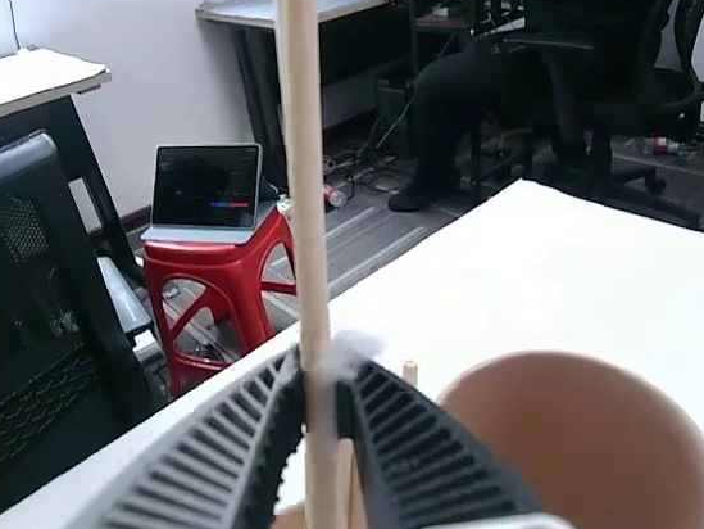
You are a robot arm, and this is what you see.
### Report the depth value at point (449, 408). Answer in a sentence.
Seen from the camera, point (449, 408) lies at a depth of 179 mm.

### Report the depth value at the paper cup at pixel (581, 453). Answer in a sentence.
Seen from the camera, the paper cup at pixel (581, 453) lies at a depth of 199 mm.

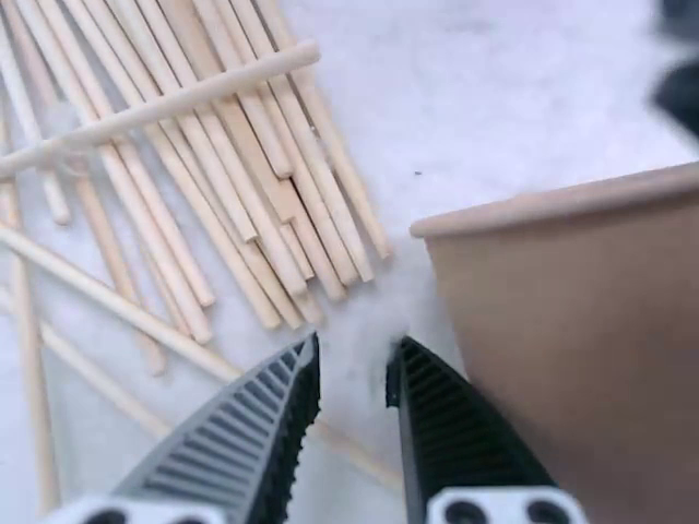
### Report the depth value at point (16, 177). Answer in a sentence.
Seen from the camera, point (16, 177) lies at a depth of 169 mm.

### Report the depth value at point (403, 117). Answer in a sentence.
Seen from the camera, point (403, 117) lies at a depth of 150 mm.

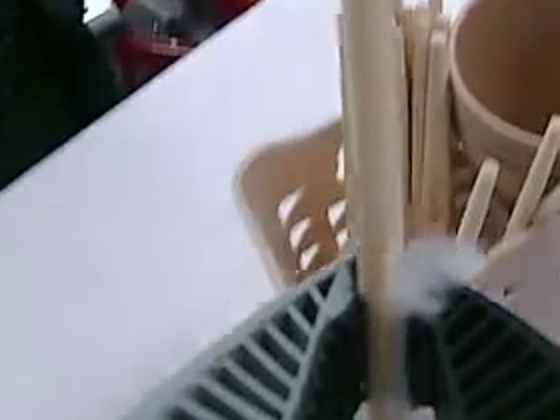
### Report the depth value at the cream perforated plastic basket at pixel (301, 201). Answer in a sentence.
Seen from the camera, the cream perforated plastic basket at pixel (301, 201) lies at a depth of 310 mm.

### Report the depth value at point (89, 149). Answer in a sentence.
Seen from the camera, point (89, 149) lies at a depth of 539 mm.

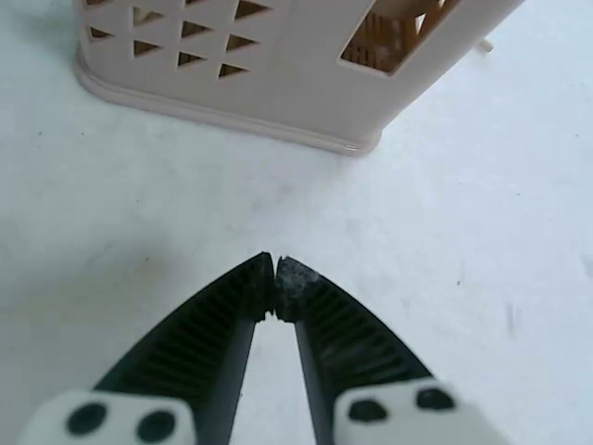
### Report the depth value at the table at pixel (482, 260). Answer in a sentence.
Seen from the camera, the table at pixel (482, 260) lies at a depth of 226 mm.

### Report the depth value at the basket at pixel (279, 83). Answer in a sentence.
Seen from the camera, the basket at pixel (279, 83) lies at a depth of 171 mm.

